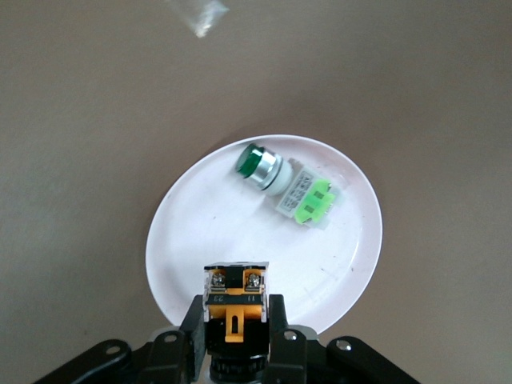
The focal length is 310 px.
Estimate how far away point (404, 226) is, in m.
0.279
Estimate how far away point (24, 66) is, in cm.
18.1
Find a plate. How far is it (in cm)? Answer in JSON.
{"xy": [212, 218], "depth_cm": 23.3}
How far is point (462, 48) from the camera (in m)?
0.239
